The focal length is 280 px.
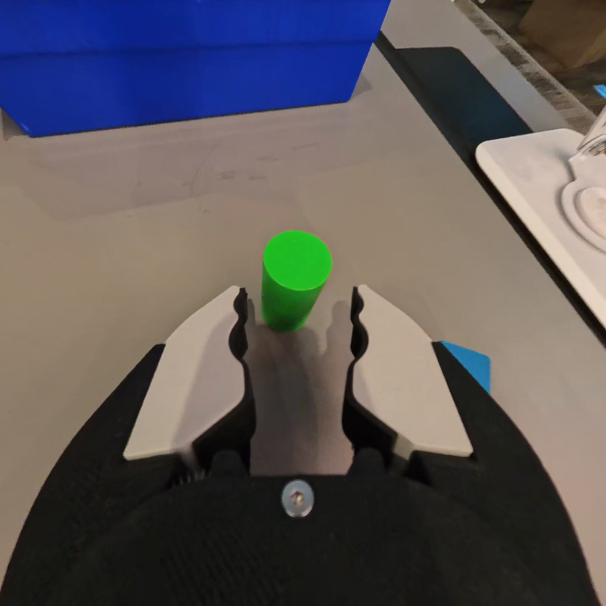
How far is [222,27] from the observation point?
17.9 cm

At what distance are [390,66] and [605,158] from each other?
0.822 feet

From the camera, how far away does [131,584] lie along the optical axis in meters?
0.040

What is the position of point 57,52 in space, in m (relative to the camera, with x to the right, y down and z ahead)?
(-0.142, -0.144, 0.160)

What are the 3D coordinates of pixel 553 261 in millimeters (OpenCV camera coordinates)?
(210, -34, 234)

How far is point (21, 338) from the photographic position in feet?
0.481

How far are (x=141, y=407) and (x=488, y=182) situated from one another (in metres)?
0.318

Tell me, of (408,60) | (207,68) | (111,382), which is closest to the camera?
(111,382)

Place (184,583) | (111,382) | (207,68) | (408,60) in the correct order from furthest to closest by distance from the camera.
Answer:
(408,60) > (207,68) > (111,382) > (184,583)

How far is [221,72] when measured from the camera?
20.5cm

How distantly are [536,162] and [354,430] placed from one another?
345 millimetres

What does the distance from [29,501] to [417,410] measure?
0.556ft

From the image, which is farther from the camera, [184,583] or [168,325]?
[168,325]

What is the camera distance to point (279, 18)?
0.186m

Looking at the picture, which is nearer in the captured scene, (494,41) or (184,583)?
(184,583)

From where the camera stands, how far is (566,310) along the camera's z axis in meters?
0.215

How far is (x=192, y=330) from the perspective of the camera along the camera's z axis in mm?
98

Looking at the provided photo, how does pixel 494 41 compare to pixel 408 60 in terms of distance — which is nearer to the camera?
pixel 408 60

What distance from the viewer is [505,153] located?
27.5 cm

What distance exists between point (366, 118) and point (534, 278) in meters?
0.206

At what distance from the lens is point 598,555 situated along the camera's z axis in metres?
0.150

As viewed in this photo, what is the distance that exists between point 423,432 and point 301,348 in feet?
0.355

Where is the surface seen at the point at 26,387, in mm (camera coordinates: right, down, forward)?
(-139, 43, 138)
